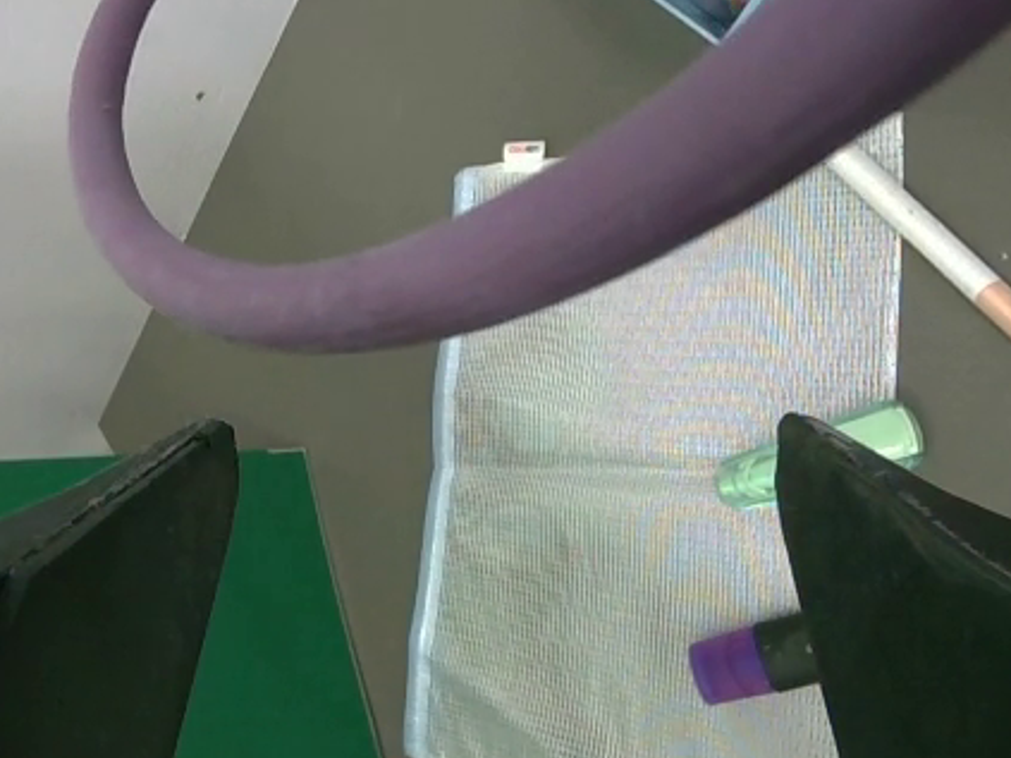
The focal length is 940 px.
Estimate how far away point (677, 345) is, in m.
0.434
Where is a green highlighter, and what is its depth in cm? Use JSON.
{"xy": [890, 429], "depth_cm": 35.5}
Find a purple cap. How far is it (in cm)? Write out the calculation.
Location: (725, 663)
Edges: (720, 637), (738, 699)
Size in pixels = sqrt((738 - 720)**2 + (699 - 637)**2) = 65 px
Physical size ~ 2.5 cm
Depth = focal length * physical size / size in pixels = 940 * 2.5 / 65 = 36.2 cm
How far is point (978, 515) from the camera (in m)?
0.099
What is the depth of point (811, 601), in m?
0.130
